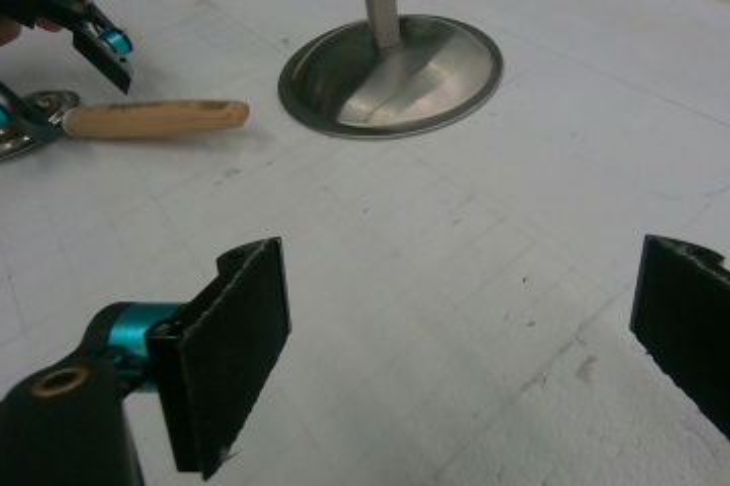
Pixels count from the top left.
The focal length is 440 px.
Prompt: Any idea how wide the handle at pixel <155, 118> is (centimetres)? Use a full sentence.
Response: The handle at pixel <155, 118> is approximately 1.9 centimetres in width.

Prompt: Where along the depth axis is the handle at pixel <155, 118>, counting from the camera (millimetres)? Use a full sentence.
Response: The camera sees the handle at pixel <155, 118> at a depth of 244 millimetres.

